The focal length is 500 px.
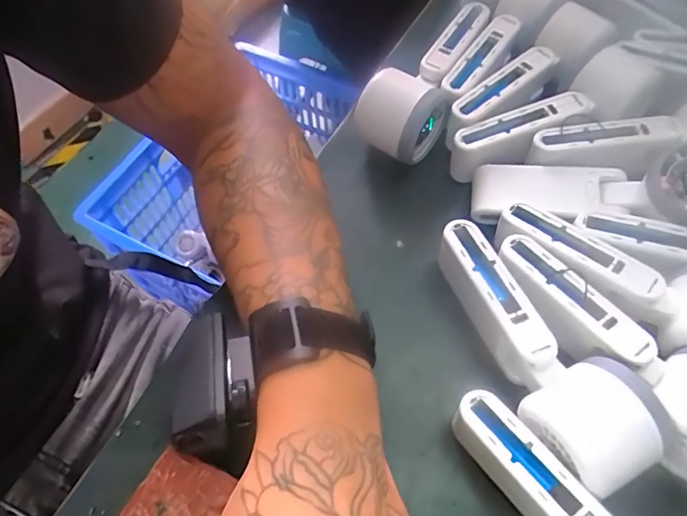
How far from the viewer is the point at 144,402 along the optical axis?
299 mm

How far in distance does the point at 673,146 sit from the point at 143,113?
0.34 metres

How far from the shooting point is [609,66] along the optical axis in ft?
1.18

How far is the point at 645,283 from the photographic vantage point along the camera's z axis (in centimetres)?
28.9

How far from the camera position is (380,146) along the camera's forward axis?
0.40 metres

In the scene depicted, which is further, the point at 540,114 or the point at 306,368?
the point at 540,114

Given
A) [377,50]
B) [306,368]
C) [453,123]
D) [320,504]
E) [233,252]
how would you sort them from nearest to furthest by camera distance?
[320,504]
[306,368]
[233,252]
[453,123]
[377,50]

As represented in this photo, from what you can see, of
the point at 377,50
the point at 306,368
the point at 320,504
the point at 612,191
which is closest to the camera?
the point at 320,504

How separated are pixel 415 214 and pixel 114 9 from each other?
0.749ft

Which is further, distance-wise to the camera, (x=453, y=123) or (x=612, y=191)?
(x=453, y=123)

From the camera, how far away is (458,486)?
0.931 feet

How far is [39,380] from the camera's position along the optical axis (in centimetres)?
35.9

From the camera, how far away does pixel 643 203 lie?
0.32 meters

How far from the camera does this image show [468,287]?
311mm

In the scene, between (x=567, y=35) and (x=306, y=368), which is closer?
(x=306, y=368)

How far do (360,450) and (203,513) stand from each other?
0.09m

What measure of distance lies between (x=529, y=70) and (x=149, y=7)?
268mm

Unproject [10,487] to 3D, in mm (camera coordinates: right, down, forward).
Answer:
(-239, 165, 356)

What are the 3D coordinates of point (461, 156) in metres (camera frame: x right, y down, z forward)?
(0.087, -0.074, 0.362)

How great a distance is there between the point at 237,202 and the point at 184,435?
131 millimetres

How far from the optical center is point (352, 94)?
2.733ft

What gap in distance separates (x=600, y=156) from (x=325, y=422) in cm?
26.4

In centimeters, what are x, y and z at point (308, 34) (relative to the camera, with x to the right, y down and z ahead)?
(-6.2, -39.5, 87.4)
